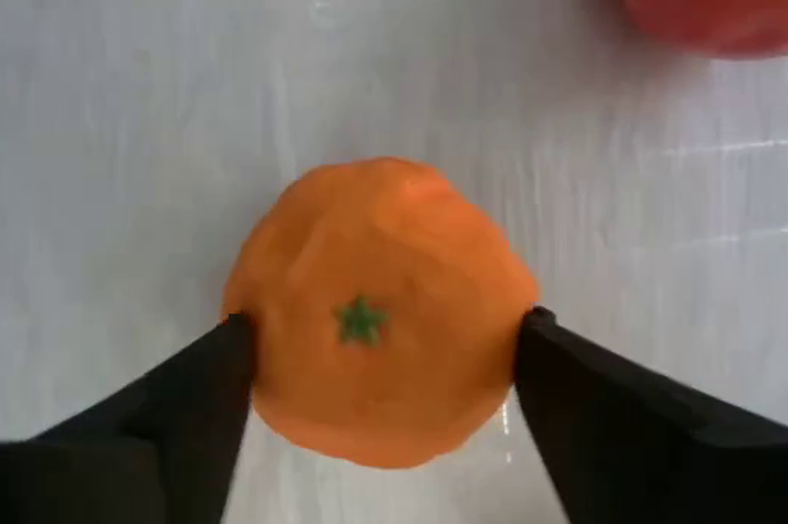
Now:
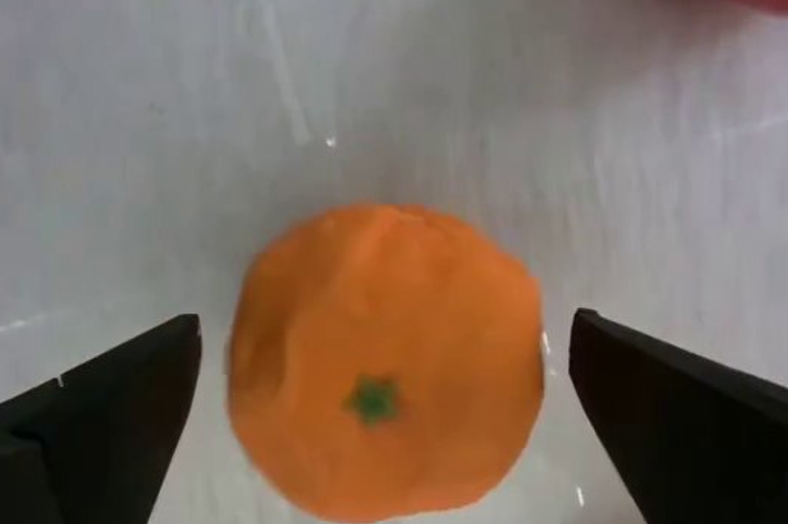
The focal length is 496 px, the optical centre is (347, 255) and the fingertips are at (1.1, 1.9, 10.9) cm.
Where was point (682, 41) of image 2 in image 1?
[617, 76]
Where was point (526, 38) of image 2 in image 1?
[489, 51]
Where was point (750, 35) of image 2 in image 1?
[675, 77]
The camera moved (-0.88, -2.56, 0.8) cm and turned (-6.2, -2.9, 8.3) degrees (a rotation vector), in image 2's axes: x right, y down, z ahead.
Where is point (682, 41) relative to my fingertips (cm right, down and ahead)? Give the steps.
Match in image 1: (617, 76)
Lens distortion: small
Corrected for the turn = (617, 76) rotated by (6.2, 2.9, -8.3) degrees = (630, -37)
Shift in y = -37 − 41 = -78 px
Pixels from centre = -37 − 255 = -292 px
Depth = (focal length × move down − pixels from centre × move ahead) / shift = (496 × (-2.56) − (-292) × 0.8) / (-78) = (-1269.76 − (-233.6)) / (-78) = -1036.16 / (-78) = 13.3 cm
Right of the camera = (x − centre x) × depth / focal length = (682 − 347) × 13.3 / 496 = 9.0 cm
Down from the camera = (y − centre y) × depth / focal length = (41 − 255) × 13.3 / 496 = -5.7 cm
From the fingertips = (right, down, depth) − fingertips = (9.0, -5.7, 13.3) − (1.1, 1.9, 10.9) = (7.9, -7.6, 2.4) cm
Between the fingers? no
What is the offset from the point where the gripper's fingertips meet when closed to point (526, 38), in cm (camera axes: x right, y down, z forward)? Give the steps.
Match in image 1: (489, 51)
Lens distortion: small
Corrected for the turn = (489, 51) rotated by (6.2, 2.9, -8.3) degrees = (488, -41)
Shift in y = -41 − 38 = -79 px
Pixels from centre = -41 − 255 = -296 px
Depth = (focal length × move down − pixels from centre × move ahead) / shift = (496 × (-2.56) − (-296) × 0.8) / (-79) = (-1269.76 − (-236.8)) / (-79) = -1032.96 / (-79) = 13.1 cm
Right of the camera = (x − centre x) × depth / focal length = (526 − 347) × 13.1 / 496 = 4.7 cm
Down from the camera = (y − centre y) × depth / focal length = (38 − 255) × 13.1 / 496 = -5.7 cm
From the fingertips = (right, down, depth) − fingertips = (4.7, -5.7, 13.1) − (1.1, 1.9, 10.9) = (3.6, -7.6, 2.2) cm
Between the fingers? no
